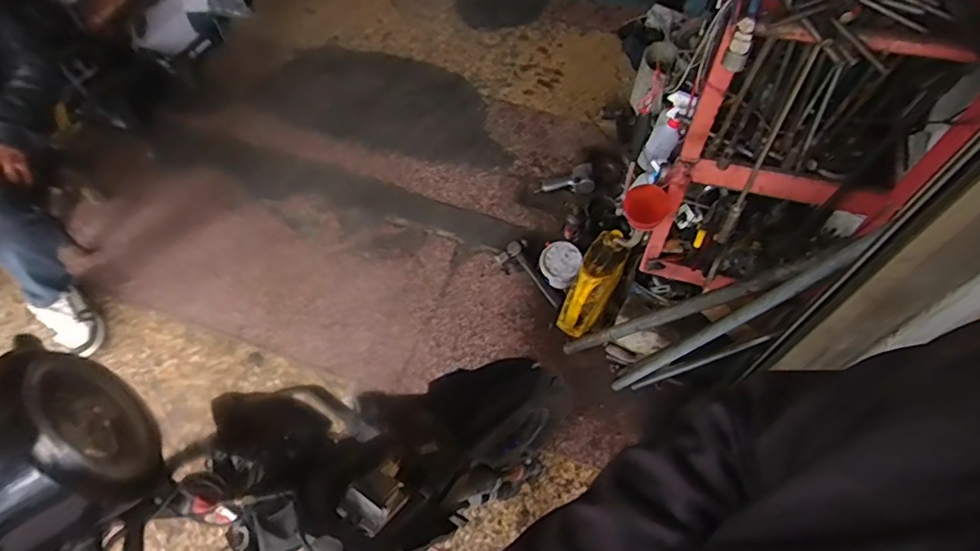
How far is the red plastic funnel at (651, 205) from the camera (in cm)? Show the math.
Edges: (622, 205), (673, 205)
Actual span ≈ 9.4 cm
Span in the image = 673 - 622 = 51 px
Focal length ≈ 540 px
Depth = focal length * actual span / span in the image = 540 * 9.4 / 51 = 99.5 cm
